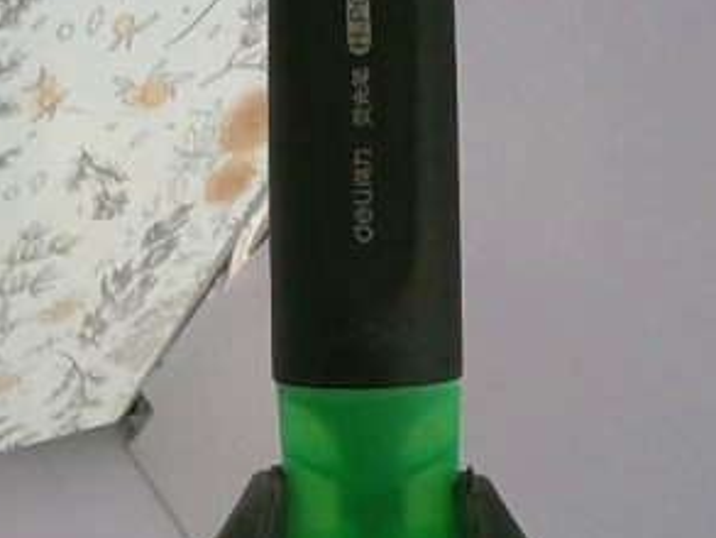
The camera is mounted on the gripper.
Prompt: Can you tell how much farther the camera is from the point at (705, 394) than from the point at (387, 150)?
Response: 27.2cm

Prompt: Kindly provide the distance between the point at (208, 336) and the point at (125, 265).
Response: 13.3cm

Prompt: At what distance from the camera does the black highlighter at pixel (367, 118) appear?
Response: 12.7cm

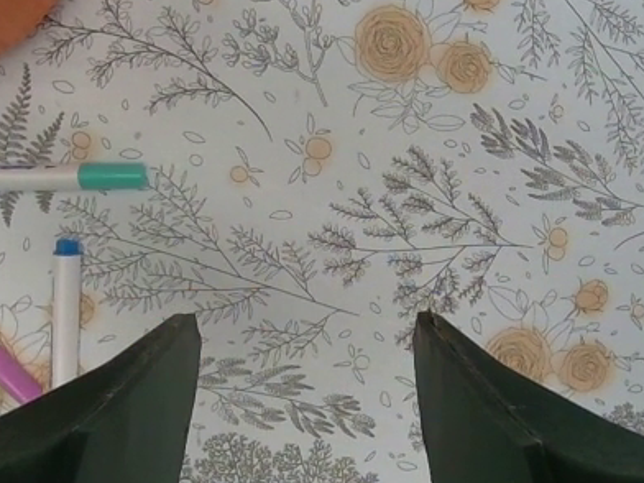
Prompt: Kindly provide the distance between the point at (78, 301) and the point at (367, 183).
Response: 15.6cm

Prompt: At what distance from the camera does the point at (78, 301) appear?
Response: 31.3cm

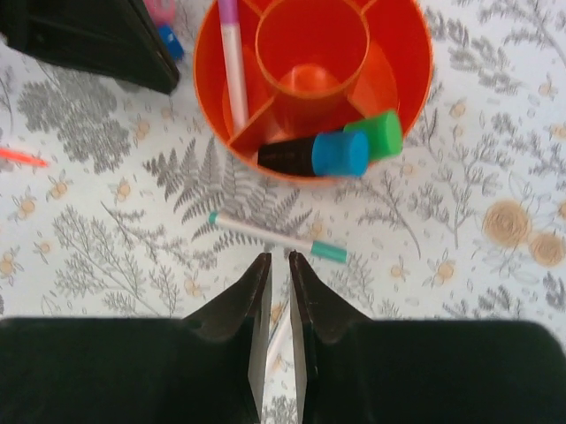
Prompt: Kindly provide the distance between the point at (544, 39) and the blue cap at pixel (340, 153).
Response: 25.1cm

Prompt: At what distance from the camera does the blue cap at pixel (340, 153) appear?
Response: 19.3cm

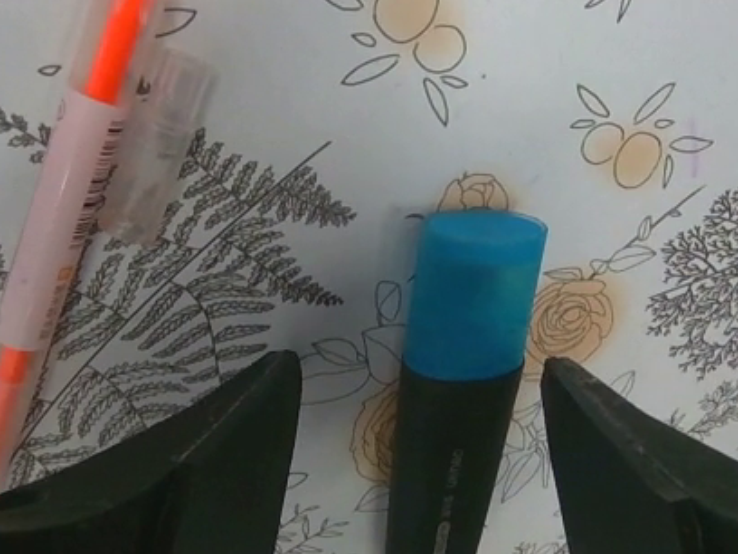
Prompt: Kindly provide the distance between the blue-capped highlighter at pixel (471, 299) and the point at (547, 401).
Response: 2.8cm

Prompt: At what distance from the camera does the blue-capped highlighter at pixel (471, 299) appear?
Response: 14.0cm

